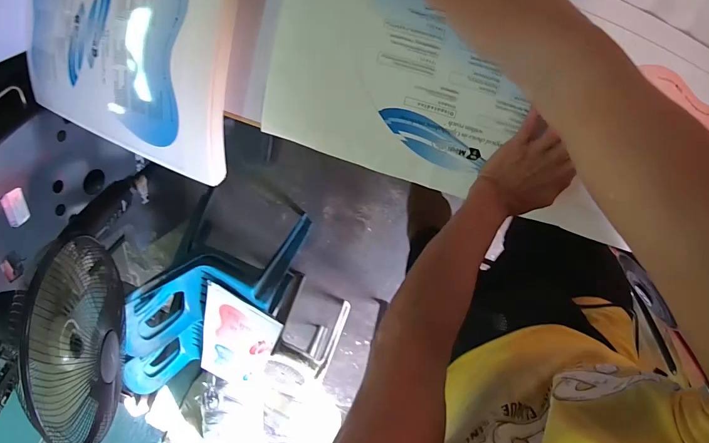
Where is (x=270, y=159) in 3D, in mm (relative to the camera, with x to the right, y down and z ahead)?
(-331, -235, 1461)

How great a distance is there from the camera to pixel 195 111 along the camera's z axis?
48.3 cm

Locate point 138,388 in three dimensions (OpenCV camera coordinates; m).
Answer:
(-1.019, 0.793, 1.464)

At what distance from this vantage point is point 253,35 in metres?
0.443

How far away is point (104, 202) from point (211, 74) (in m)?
0.604

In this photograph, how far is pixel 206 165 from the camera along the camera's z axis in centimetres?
54.7

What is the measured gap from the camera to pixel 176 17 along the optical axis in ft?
1.358

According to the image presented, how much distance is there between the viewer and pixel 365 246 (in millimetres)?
1610

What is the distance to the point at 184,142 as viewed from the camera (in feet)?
1.725

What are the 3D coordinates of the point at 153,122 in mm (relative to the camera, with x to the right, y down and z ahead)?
(-318, -141, 528)

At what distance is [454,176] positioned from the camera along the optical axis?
48.6 cm

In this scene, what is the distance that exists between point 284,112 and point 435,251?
0.912ft

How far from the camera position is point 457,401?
0.342 meters

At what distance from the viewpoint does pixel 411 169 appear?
492mm
